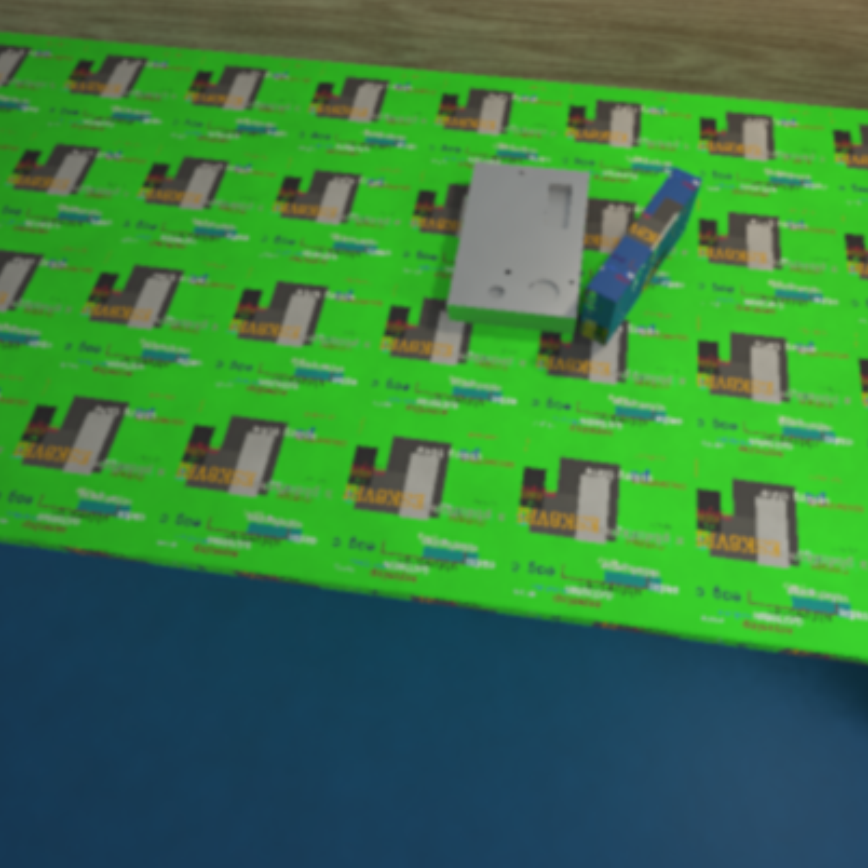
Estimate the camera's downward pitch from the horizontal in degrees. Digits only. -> 66
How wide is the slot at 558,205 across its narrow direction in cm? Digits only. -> 2.5
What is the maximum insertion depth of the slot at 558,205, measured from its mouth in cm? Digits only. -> 1.0
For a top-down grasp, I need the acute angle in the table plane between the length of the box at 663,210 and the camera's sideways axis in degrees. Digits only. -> 54
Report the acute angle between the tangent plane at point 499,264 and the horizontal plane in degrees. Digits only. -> 1
